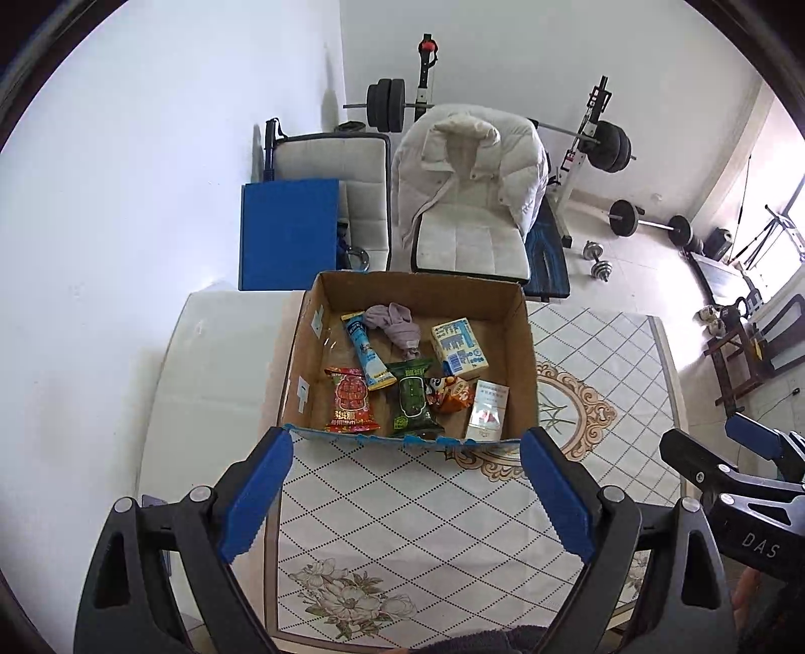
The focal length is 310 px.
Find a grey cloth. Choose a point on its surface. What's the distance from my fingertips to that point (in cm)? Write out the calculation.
Where the fingertips would meet: pixel (403, 421), depth ≈ 13.1 cm
Grey cloth: pixel (392, 319), depth ≈ 50.0 cm
Ahead = object depth − fingertip depth = 50.0 − 13.1 = 36.9 cm
Right of the fingertips ≈ -1.8 cm
Down from the fingertips ≈ -7.1 cm
Distance = √(ahead² + right² + down²) = √(36.9² + (-1.8)² + (-7.1)²) = 37.6 cm
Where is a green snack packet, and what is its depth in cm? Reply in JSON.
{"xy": [412, 416], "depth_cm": 43.5}
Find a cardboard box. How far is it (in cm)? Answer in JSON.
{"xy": [493, 307], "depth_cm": 52.0}
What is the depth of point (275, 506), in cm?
40.1
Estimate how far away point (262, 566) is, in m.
0.35
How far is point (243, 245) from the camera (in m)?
0.79
